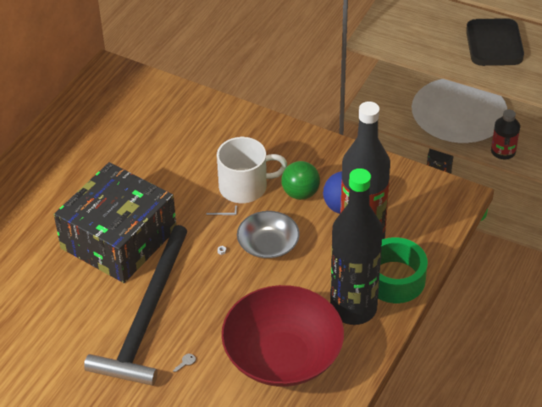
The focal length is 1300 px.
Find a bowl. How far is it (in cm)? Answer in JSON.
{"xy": [268, 234], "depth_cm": 219.9}
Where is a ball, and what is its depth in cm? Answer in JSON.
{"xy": [301, 180], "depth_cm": 220.9}
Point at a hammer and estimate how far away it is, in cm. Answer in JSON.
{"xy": [141, 321], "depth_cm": 205.1}
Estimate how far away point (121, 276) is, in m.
2.13
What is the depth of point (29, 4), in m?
2.26
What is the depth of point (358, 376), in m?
2.00
